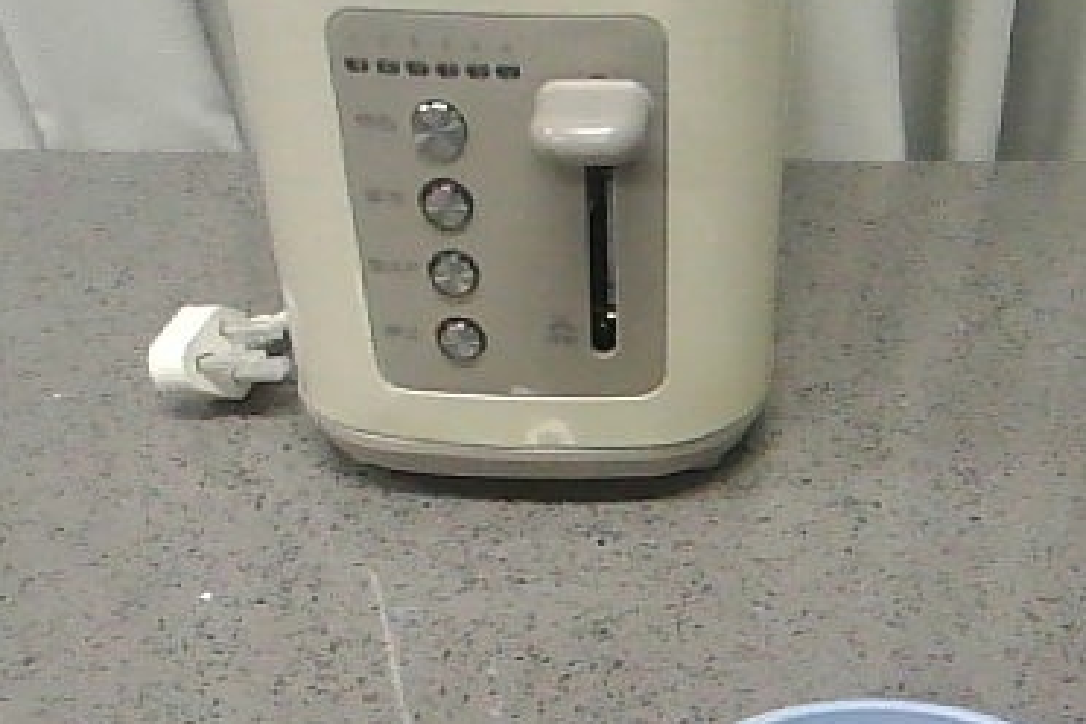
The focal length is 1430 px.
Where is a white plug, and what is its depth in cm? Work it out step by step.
Pixel: (211, 354)
Endpoints: (150, 351), (264, 351)
Span in the image = 264 − 150 = 114 px
Physical span ≈ 3.5 cm
Distance from the camera = focal length × physical span / span in the image = 1430 × 3.5 / 114 = 43.9 cm
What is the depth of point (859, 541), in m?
0.439
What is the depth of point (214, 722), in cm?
37.8
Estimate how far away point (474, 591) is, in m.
0.419
